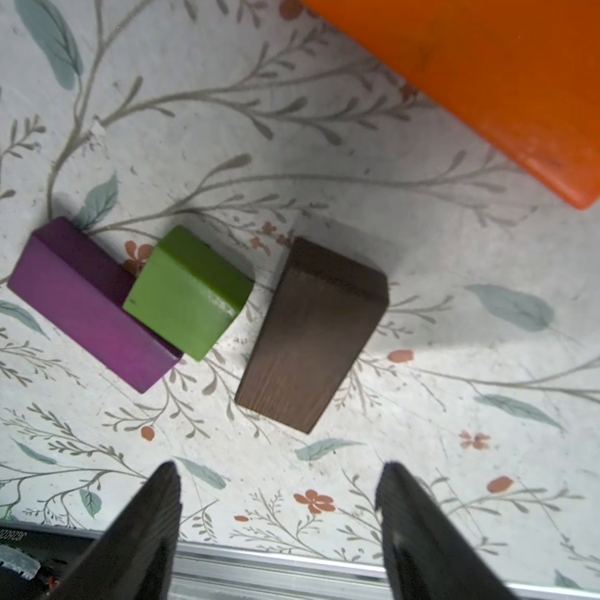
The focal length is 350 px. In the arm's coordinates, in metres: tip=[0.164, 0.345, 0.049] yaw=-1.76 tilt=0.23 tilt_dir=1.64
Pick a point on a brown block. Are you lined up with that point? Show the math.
Brown block: pixel (312, 336)
Spot straight below the gripper: (306, 401)
Gap right in the picture ≈ 0.001 m
Gap up in the picture ≈ 0.027 m
Picture right, in the arm's axes = (cos(yaw), sin(yaw)) = (cos(-1.76), sin(-1.76)) = (-0.188, -0.982)
Picture up, in the arm's axes = (-sin(yaw), cos(yaw)) = (0.982, -0.188)
Move = gap right × picture right + gap up × picture up = 0.001 × (-0.188, -0.982) + 0.027 × (0.982, -0.188) = (0.026, -0.006) m
Goal = tip + move = (0.164, 0.345) + (0.026, -0.006) = (0.190, 0.339) m
Distance to move = √(0.026² + (-0.006)²) = 0.027 m
Lined up (within 0.02 m)? 0.027 ≥ 0.02, so no
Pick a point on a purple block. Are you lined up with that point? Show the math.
Purple block: pixel (91, 303)
Spot straight below the gripper: (306, 401)
Gap right in the picture ≈ -0.071 m
Gap up in the picture ≈ 0.027 m
Picture right, in the arm's axes = (cos(yaw), sin(yaw)) = (cos(-1.76), sin(-1.76)) = (-0.188, -0.982)
Picture up, in the arm's axes = (-sin(yaw), cos(yaw)) = (0.982, -0.188)
Move = gap right × picture right + gap up × picture up = -0.071 × (-0.188, -0.982) + 0.027 × (0.982, -0.188) = (0.040, 0.065) m
Goal = tip + move = (0.164, 0.345) + (0.040, 0.065) = (0.204, 0.410) m
Distance to move = √(0.040² + 0.065²) = 0.076 m
Lined up (within 0.02 m)? 0.076 ≥ 0.02, so no
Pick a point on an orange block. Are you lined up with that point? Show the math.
Orange block: pixel (532, 75)
Spot straight below the gripper: (306, 401)
Gap right in the picture ≈ 0.040 m
Gap up in the picture ≈ 0.090 m
Picture right, in the arm's axes = (cos(yaw), sin(yaw)) = (cos(-1.76), sin(-1.76)) = (-0.188, -0.982)
Picture up, in the arm's axes = (-sin(yaw), cos(yaw)) = (0.982, -0.188)
Move = gap right × picture right + gap up × picture up = 0.040 × (-0.188, -0.982) + 0.090 × (0.982, -0.188) = (0.081, -0.056) m
Goal = tip + move = (0.164, 0.345) + (0.081, -0.056) = (0.245, 0.289) m
Distance to move = √(0.081² + (-0.056)²) = 0.098 m
Lined up (within 0.02 m)? 0.098 ≥ 0.02, so no
